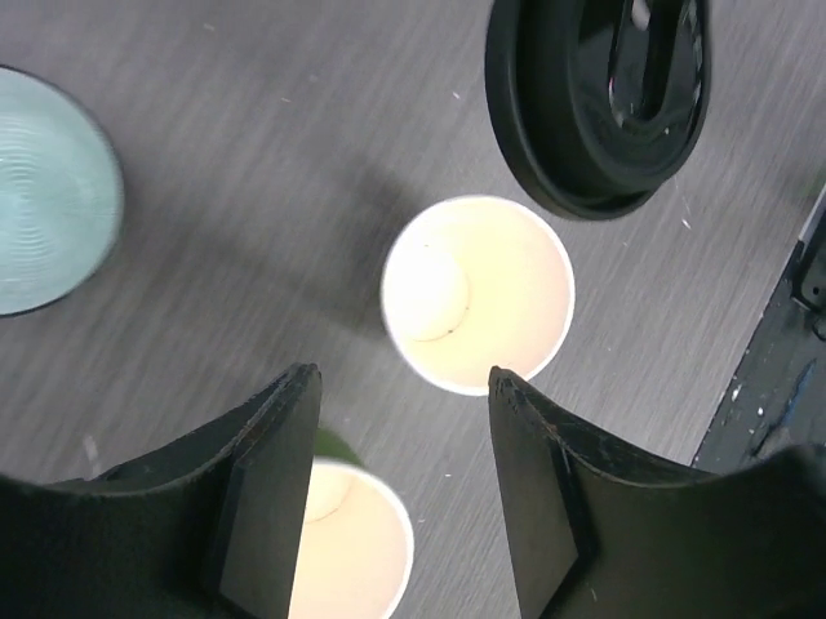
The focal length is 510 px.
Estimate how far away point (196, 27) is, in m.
0.289
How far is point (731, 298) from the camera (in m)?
0.384
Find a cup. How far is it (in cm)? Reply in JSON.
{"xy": [478, 280], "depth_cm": 31.9}
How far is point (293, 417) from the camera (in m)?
0.115
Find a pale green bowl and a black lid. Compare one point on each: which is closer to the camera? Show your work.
Pale green bowl: at (61, 183), depth ≈ 26.4 cm
Black lid: at (598, 83), depth ≈ 14.0 cm
Comparison: 14.0 < 26.4
Answer: black lid
